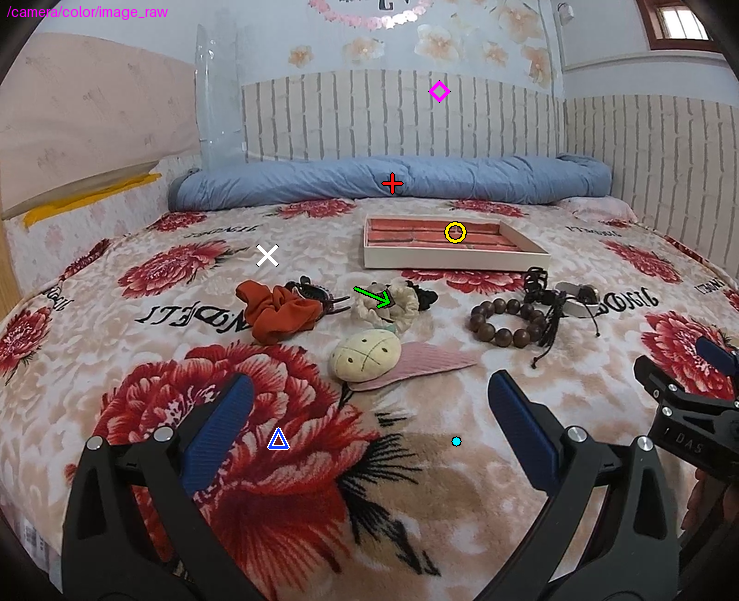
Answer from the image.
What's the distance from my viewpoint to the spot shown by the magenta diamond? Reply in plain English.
From the look of it, the spot shown by the magenta diamond is 1.169 m from the camera.
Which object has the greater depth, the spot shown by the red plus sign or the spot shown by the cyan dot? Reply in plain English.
Out of the spot shown by the red plus sign and the spot shown by the cyan dot, the one further from the camera is the spot shown by the red plus sign.
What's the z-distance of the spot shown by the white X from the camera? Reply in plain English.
The spot shown by the white X is at a depth of 0.509 m.
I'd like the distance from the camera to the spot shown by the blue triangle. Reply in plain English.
Looking through the camera, the spot shown by the blue triangle is about 0.175 m away.
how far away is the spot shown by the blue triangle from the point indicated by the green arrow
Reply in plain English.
The distance of the point indicated by the green arrow from the spot shown by the blue triangle is about 0.190 m.
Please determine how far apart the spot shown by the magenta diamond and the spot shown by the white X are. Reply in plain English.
The distance from the spot shown by the magenta diamond to the spot shown by the white X is 1.297 m.
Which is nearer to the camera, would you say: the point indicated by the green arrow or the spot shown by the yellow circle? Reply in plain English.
Checking the point indicated by the green arrow against the spot shown by the yellow circle, the one with less depth is the point indicated by the green arrow.
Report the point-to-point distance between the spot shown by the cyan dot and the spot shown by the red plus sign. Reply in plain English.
The spot shown by the red plus sign lies at a distance from the spot shown by the cyan dot of about 0.967 m.
